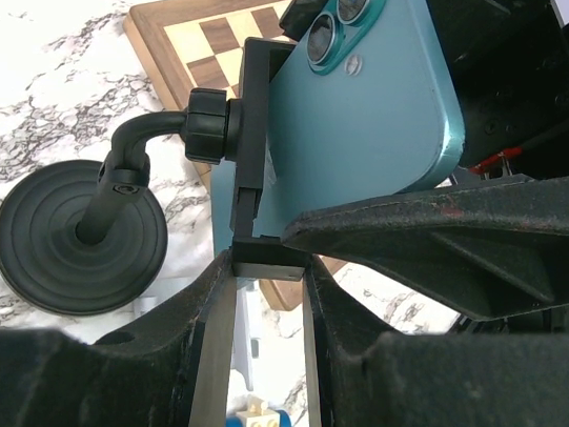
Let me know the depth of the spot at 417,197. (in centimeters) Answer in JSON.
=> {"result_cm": 10}
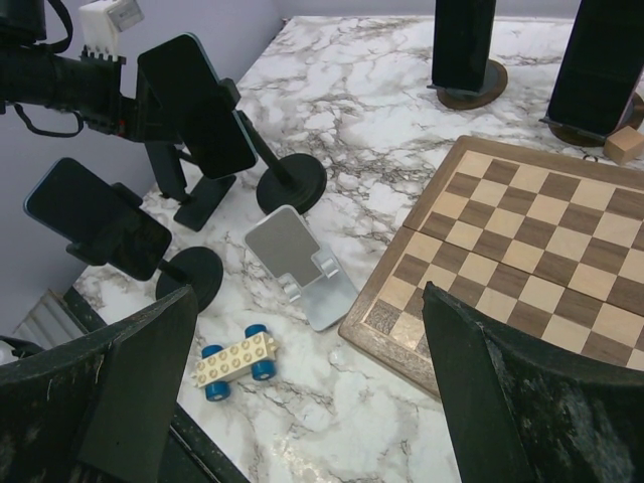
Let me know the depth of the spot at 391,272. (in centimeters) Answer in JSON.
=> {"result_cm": 43}
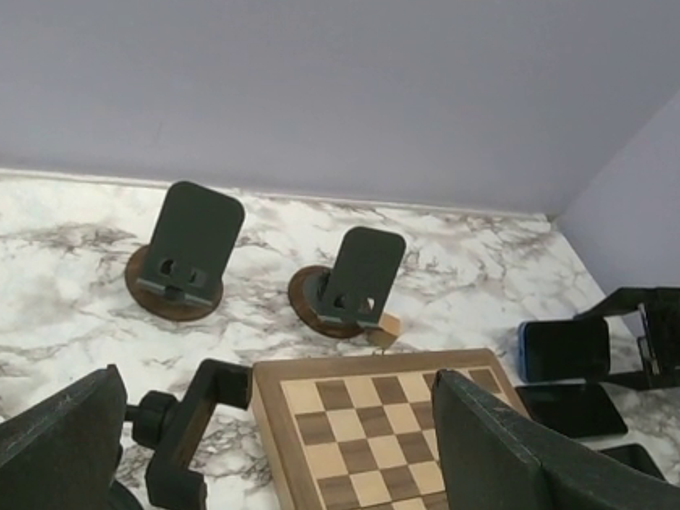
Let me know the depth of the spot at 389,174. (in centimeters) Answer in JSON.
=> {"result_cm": 82}
